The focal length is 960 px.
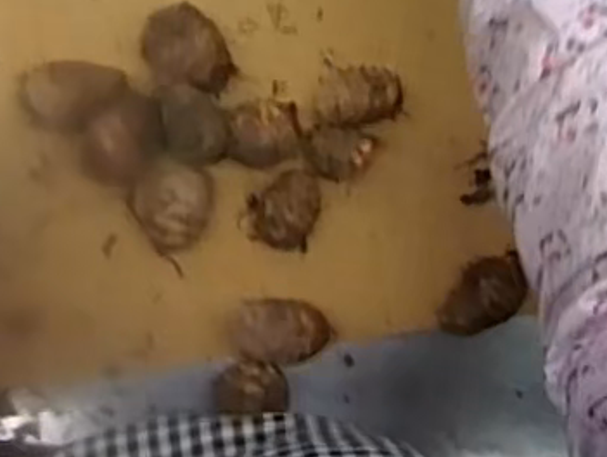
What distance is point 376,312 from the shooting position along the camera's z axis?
588 mm

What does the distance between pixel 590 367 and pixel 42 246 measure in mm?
310

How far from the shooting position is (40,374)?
0.556m

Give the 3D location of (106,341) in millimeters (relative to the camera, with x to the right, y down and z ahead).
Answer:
(-116, 67, 559)

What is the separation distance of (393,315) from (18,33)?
0.906 feet

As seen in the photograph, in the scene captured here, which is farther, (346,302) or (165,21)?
(346,302)

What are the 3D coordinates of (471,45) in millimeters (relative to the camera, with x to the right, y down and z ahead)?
(81, -88, 470)

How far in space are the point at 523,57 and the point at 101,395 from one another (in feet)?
1.002

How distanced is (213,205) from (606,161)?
0.230 metres

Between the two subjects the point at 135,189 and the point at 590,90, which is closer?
the point at 590,90

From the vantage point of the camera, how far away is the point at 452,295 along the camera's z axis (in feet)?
1.909

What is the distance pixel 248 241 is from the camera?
22.48 inches

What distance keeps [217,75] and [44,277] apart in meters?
0.154

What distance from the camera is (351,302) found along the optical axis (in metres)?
0.586

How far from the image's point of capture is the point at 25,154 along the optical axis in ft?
1.779

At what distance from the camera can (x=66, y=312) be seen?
55.4 cm

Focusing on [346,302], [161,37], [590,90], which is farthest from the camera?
[346,302]

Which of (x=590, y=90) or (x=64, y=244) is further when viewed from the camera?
(x=64, y=244)

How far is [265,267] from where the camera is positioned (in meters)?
0.574

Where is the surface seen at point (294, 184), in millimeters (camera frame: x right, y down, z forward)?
(-5, -26, 556)

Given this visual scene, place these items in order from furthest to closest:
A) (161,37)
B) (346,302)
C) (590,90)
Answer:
(346,302), (161,37), (590,90)

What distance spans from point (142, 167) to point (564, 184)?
22.8cm

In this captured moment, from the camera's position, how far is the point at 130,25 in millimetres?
550
